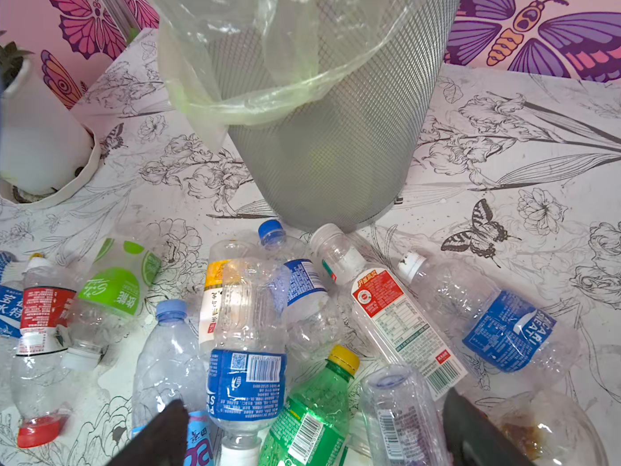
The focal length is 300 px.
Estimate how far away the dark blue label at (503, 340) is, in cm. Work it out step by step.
Actual span ≈ 6.1 cm
Edges: (488, 361), (531, 304)
Apparent span = √((531 − 488)² + (361 − 304)²) = 71 px
Depth = focal length × actual span / apparent span = 300 × 6.1 / 71 = 25.8 cm
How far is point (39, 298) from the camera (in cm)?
31.2
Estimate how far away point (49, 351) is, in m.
0.309
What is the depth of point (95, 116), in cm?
56.2
